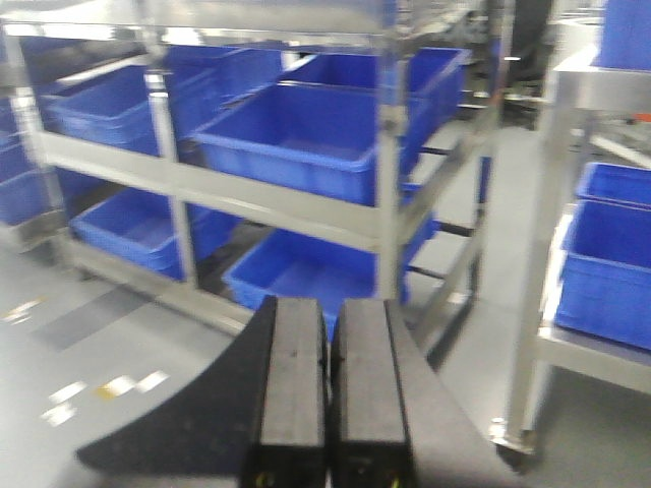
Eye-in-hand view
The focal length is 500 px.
- What depth would a depth sensor at the camera report for pixel <536, 451>?
a) 84 centimetres
b) 118 centimetres
- b)
- What's the distance to pixel <478, 380> from the camera position?
a) 76 centimetres
b) 253 centimetres
c) 139 centimetres
- c)
- Who's farther from the camera here, pixel <195, 341> or pixel <27, 474>?
a) pixel <195, 341>
b) pixel <27, 474>
- a)
- How far away does pixel <366, 439> sit from the point where this was shot?
a) 3 centimetres
b) 4 centimetres
c) 7 centimetres
d) 2 centimetres
- c)
